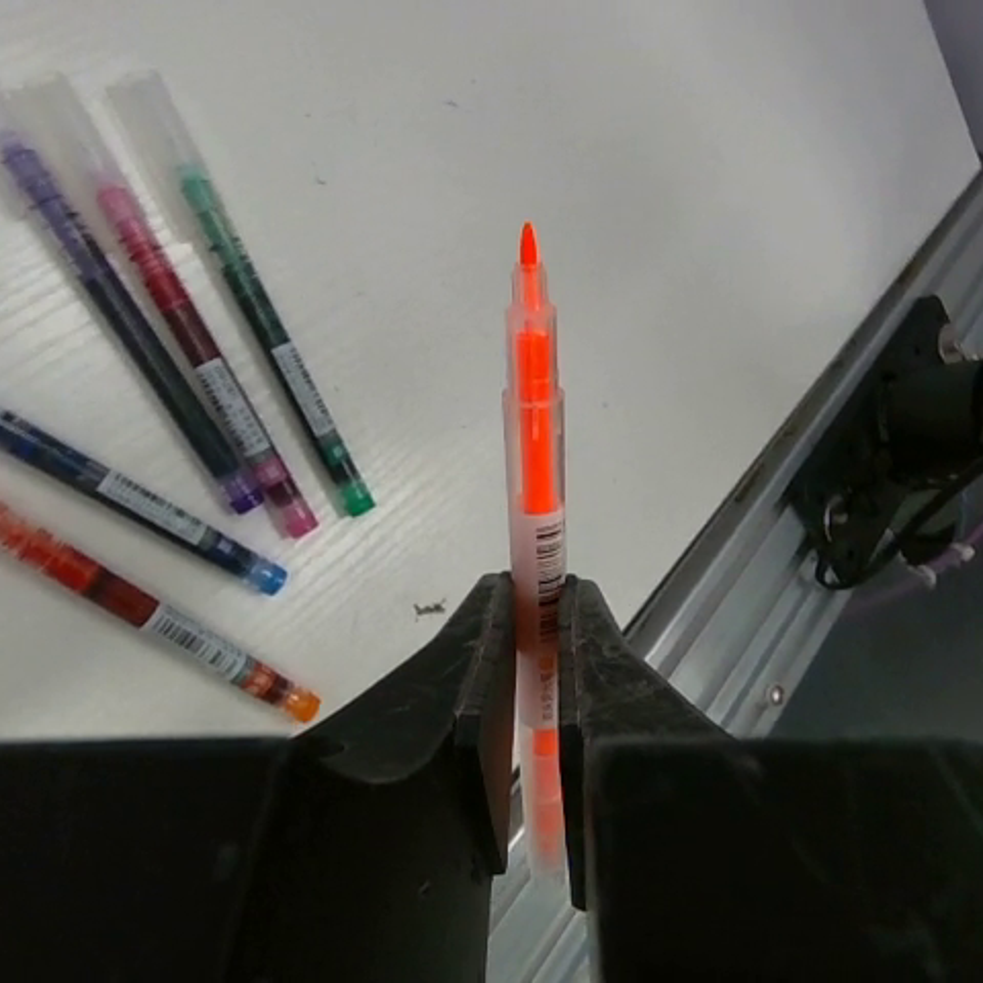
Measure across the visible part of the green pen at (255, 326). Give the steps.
Physical size ≈ 14.1 cm
Endpoints: (130, 78), (351, 515)
Size in the image = √((351 − 130)² + (515 − 78)²) = 490 px
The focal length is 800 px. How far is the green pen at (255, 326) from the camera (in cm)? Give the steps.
Depth = focal length × physical size / size in the image = 800 × 14.1 / 490 = 23.0 cm
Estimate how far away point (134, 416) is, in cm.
22.5
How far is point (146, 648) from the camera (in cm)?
22.5
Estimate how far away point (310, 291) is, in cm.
25.9
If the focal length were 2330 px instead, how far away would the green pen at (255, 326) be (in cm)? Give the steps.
Depth = focal length × physical size / size in the image = 2330 × 14.1 / 490 = 67.0 cm
